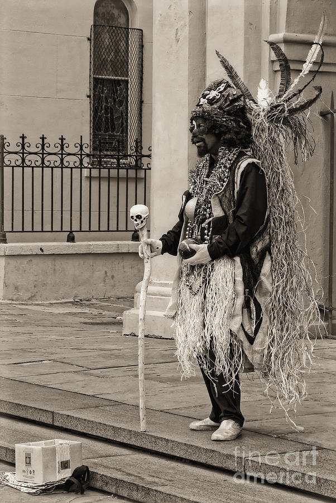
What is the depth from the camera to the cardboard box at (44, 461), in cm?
978.9
